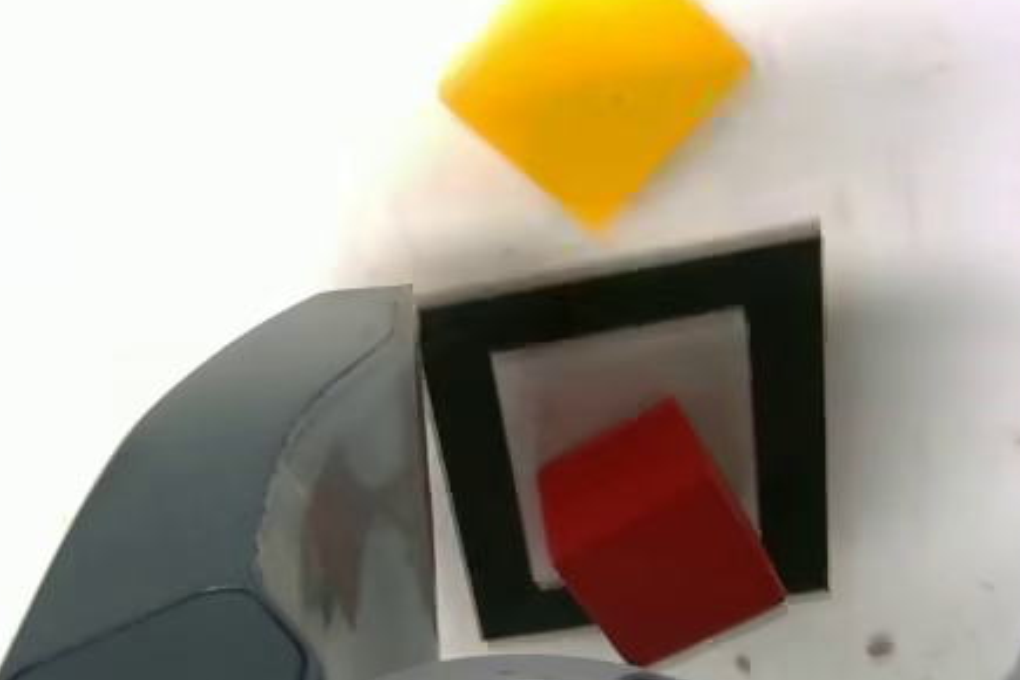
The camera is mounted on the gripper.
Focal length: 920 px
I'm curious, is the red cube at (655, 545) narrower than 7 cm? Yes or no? yes
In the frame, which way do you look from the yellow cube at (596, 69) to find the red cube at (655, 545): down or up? down
